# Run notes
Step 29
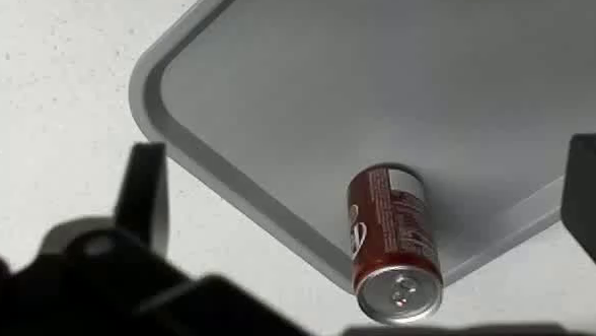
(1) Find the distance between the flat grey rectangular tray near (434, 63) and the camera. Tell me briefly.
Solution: Roughly 50.4 centimeters.
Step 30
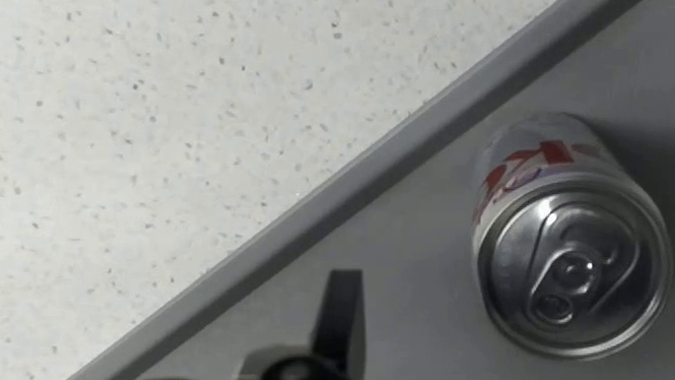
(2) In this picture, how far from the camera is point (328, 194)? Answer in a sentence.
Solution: It's about 30.8 centimeters away.
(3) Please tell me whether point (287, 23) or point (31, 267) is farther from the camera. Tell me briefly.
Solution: point (31, 267)
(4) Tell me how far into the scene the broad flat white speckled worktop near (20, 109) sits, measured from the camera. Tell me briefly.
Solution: Looks like 33.2 centimeters.
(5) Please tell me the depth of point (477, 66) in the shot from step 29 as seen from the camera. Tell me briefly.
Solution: Somewhere near 50.6 centimeters.
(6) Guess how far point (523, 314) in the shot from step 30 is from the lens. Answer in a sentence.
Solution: I'd say 20.1 centimeters.
